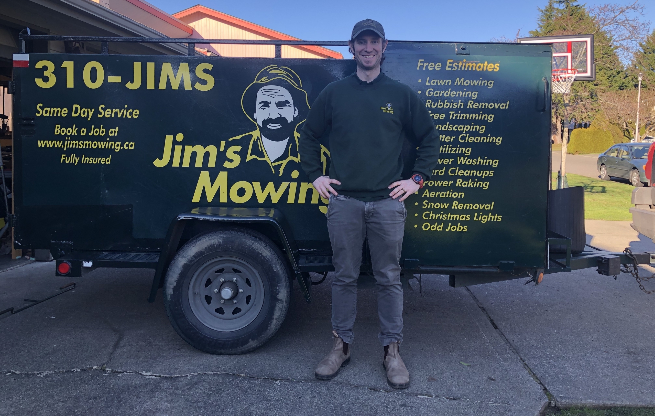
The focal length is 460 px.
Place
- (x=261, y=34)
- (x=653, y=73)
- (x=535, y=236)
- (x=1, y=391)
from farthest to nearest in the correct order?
1. (x=653, y=73)
2. (x=261, y=34)
3. (x=535, y=236)
4. (x=1, y=391)

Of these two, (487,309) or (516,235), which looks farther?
(487,309)

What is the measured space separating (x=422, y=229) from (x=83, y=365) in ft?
8.71

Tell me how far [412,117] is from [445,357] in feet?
5.99

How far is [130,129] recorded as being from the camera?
3.51 meters

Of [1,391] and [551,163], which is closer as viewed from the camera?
[1,391]

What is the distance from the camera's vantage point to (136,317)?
420cm

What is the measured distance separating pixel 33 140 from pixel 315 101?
2233 mm

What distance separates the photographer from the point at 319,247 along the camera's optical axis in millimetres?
3613

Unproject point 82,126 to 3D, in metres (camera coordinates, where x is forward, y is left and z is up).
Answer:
(3.53, 1.89, 0.63)

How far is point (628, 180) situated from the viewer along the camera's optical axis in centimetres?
1742

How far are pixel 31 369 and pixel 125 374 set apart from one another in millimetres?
679

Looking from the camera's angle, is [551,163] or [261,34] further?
[261,34]

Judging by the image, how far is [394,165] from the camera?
3133 mm

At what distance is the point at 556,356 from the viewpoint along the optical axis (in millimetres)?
3531

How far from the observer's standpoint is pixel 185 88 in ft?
11.4

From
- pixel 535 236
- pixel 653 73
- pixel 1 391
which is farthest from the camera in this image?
pixel 653 73

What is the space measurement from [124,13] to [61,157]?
571cm

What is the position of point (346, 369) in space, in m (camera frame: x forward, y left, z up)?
(3.28, -0.14, -1.16)

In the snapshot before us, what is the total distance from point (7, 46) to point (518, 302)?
7.38 metres

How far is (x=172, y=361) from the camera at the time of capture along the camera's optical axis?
334 cm

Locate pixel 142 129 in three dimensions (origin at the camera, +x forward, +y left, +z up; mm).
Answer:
(3514, 1419, 605)

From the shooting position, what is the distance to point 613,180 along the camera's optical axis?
1842 cm
